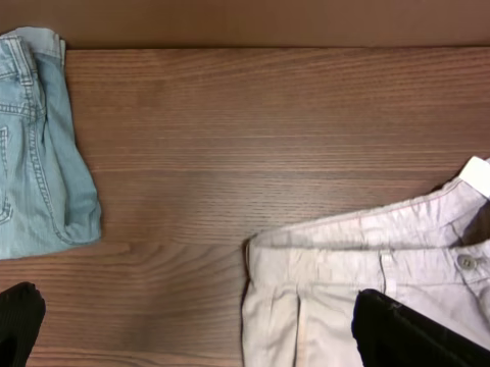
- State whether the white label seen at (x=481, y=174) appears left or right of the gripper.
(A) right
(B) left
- A
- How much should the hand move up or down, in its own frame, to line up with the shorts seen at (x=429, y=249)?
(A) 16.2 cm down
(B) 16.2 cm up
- A
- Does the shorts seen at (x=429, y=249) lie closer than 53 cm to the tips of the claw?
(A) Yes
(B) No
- A
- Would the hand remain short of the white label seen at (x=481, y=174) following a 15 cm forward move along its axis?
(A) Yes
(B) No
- A
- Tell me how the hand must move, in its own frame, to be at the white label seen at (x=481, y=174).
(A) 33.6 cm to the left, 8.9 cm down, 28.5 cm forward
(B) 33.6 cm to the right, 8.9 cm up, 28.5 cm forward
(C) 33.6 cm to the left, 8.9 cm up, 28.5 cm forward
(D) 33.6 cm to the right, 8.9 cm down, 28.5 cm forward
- D
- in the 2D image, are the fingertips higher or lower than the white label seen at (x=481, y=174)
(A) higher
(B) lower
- B
